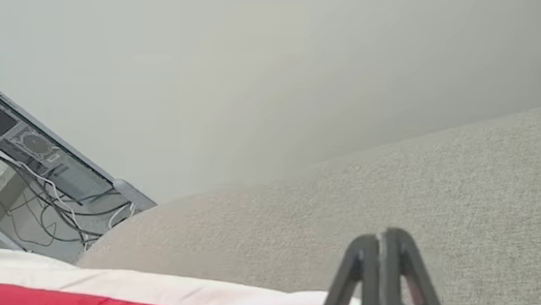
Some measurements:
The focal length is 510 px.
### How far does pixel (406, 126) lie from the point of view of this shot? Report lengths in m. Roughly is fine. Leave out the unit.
0.69

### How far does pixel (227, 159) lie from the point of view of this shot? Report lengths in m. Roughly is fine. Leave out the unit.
0.88

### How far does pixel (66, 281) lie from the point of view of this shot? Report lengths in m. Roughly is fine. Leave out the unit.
0.24

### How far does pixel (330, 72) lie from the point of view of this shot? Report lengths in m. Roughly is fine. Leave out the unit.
0.68

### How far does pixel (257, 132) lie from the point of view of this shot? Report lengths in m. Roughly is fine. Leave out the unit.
0.81

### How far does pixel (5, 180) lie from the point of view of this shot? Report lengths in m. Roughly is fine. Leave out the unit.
1.69

